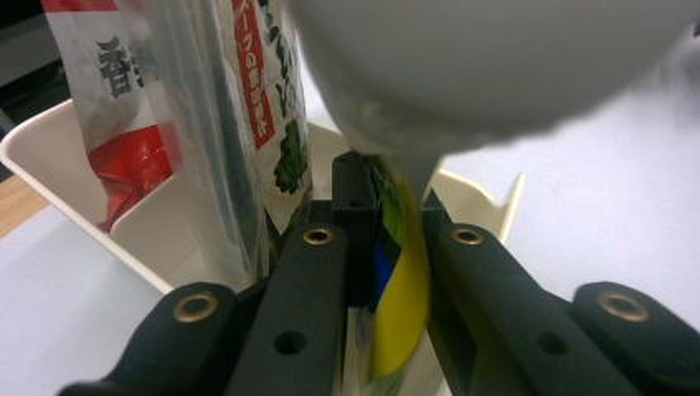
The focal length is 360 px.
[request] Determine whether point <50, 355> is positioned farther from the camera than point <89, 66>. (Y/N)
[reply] Y
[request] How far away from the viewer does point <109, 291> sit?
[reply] Approximately 8.9 in.
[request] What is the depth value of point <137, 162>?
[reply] Roughly 7.5 in from the viewpoint.
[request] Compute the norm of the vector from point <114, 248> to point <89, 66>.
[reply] Straight line: 3.4 in.
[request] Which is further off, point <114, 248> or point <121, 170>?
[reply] Point <121, 170> sits farther back.
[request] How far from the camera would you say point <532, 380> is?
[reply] Close to 1.8 in.
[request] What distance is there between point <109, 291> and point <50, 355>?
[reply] Roughly 1.7 in in a straight line.
